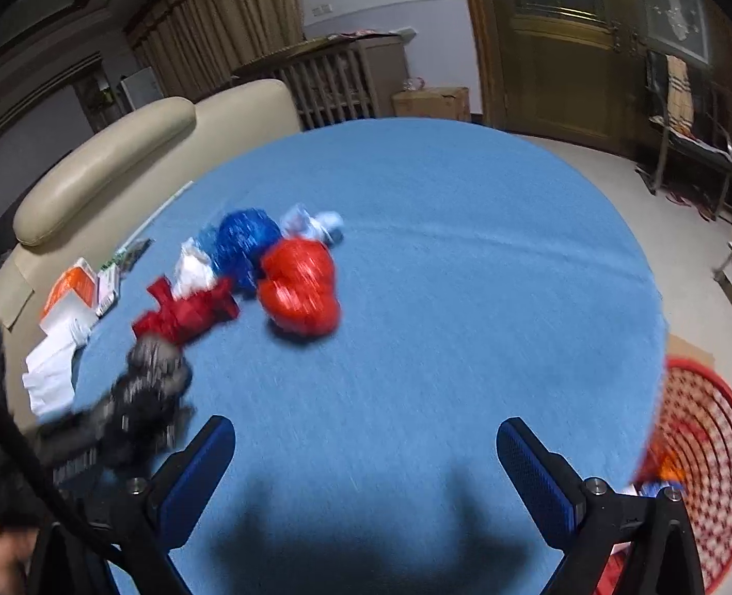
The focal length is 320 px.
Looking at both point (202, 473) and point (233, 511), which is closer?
point (202, 473)

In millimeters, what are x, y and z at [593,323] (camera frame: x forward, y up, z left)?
(184, -15, -163)

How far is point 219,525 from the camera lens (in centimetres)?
14.2

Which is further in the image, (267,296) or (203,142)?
(203,142)

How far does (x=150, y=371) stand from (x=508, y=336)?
254 millimetres

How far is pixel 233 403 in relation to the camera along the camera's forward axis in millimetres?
204

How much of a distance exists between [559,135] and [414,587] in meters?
2.699

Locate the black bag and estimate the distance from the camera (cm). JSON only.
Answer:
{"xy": [150, 389], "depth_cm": 18.1}

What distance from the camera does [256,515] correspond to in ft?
0.478

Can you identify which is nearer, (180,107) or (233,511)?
(233,511)

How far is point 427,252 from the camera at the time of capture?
0.271 metres

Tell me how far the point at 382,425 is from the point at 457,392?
49 millimetres

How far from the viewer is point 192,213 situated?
50.0 cm

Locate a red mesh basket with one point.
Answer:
(704, 467)

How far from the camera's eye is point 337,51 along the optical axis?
153.7cm

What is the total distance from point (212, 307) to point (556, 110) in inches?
102.17

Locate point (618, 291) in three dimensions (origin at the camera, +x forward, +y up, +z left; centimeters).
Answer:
(19.7, 1.0, -20.3)

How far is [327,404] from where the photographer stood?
0.190 meters

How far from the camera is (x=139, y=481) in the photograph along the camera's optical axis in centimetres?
5.7

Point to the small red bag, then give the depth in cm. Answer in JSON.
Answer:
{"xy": [301, 285], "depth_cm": 20.2}
